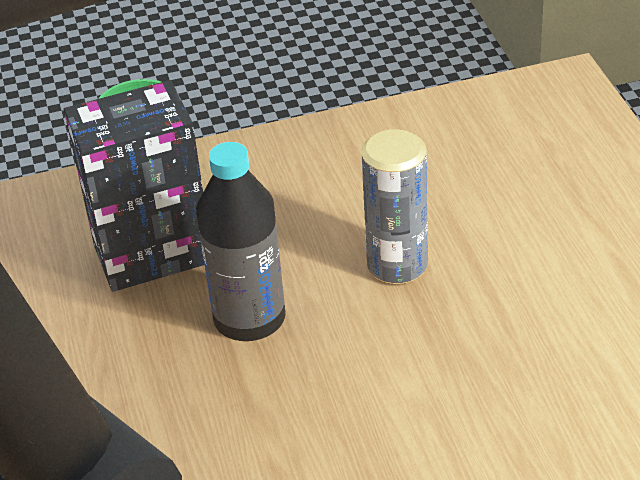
what depth is the surface at (42, 15) at
0.694 meters

How much extra distance from the camera does the surface at (107, 20) have compared with the box located at (139, 182)?
1.731 meters

Give an estimate of the distance between the box located at (139, 182) and the surface at (399, 173).
0.216 meters

Where along the depth axis is the surface at (406, 278), counting from the camera?
1.242 meters

Is distance camera to the bottle located at (240, 248) smaller than 0.7 meters? True or false?
False

What is the true 3D distance from the surface at (182, 460) to the surface at (406, 278)?
0.257 meters

The surface at (399, 173) — depth?
1.162 meters

